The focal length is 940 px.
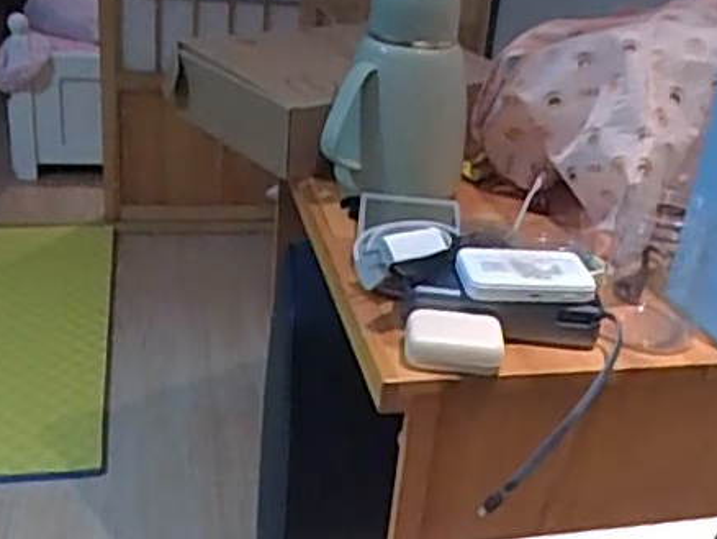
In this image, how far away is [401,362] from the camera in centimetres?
72.0

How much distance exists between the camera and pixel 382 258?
0.800 metres

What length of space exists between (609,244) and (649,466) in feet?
0.662

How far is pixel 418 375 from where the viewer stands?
0.716 m

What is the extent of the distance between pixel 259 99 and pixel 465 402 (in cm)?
54.8

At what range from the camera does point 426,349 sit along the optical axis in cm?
72.3

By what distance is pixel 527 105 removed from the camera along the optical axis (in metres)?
1.005

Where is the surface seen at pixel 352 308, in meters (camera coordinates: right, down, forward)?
(-0.005, 0.034, 0.814)

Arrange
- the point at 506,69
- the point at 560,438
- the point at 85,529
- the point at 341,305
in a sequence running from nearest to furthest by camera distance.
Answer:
the point at 560,438 < the point at 341,305 < the point at 506,69 < the point at 85,529

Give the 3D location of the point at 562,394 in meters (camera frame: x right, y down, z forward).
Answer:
(0.156, 0.095, 0.714)

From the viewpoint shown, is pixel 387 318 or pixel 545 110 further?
pixel 545 110

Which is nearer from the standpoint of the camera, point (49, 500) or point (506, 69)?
point (506, 69)

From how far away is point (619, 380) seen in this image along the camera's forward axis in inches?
29.47

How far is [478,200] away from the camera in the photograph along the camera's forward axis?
1079mm

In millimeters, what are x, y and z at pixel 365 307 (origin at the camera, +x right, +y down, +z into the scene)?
(6, 32, 798)

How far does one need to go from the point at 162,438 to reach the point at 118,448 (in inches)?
3.49

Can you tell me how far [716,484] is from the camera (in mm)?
862

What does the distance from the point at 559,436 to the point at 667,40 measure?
17.83 inches

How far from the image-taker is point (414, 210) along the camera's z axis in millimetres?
953

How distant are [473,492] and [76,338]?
5.570ft

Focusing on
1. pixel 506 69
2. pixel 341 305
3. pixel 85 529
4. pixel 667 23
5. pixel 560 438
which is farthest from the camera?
pixel 85 529

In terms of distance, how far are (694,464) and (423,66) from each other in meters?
0.478

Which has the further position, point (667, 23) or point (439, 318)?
point (667, 23)
